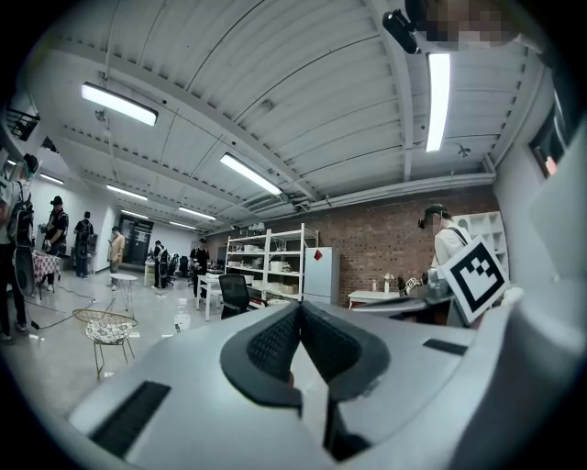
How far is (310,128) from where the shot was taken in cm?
161.4

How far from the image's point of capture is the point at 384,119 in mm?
1283

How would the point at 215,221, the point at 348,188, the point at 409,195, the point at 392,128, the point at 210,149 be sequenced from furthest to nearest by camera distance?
the point at 215,221, the point at 348,188, the point at 409,195, the point at 210,149, the point at 392,128

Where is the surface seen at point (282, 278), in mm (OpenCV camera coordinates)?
(-286, 1145, 3352)

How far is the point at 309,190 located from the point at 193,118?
243.2cm

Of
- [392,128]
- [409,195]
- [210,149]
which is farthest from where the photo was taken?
[409,195]

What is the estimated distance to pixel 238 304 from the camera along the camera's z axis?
1750mm

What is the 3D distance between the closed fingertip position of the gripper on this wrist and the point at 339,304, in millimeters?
2990

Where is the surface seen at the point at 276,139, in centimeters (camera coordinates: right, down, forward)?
(-26.3, -137.9, 180.5)

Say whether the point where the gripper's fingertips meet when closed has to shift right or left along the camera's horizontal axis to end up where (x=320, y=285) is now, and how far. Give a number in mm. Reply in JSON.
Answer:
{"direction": "right", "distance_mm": 440}

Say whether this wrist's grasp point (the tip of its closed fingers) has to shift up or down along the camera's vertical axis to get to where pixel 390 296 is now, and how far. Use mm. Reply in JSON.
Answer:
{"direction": "down", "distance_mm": 924}

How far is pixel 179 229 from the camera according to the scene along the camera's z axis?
4.783m

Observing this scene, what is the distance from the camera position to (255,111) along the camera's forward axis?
136.1cm

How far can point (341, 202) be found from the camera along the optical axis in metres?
2.751

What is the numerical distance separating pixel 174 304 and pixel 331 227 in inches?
160.38

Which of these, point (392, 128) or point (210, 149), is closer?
point (392, 128)

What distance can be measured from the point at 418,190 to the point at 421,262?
127.1cm

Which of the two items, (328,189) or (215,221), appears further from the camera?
(215,221)

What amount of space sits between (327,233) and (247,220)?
3263mm

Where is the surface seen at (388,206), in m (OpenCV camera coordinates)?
(1.857, -0.529, 2.415)

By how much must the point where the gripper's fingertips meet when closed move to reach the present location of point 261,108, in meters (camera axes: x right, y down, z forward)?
(-0.403, -1.560, 1.218)

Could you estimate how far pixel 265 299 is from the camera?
2.834m

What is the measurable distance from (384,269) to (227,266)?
4185mm

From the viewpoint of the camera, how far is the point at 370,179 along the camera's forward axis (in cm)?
254.1

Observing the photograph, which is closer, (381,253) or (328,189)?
(381,253)

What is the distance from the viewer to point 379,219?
8.128ft

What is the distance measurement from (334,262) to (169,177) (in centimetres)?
378.7
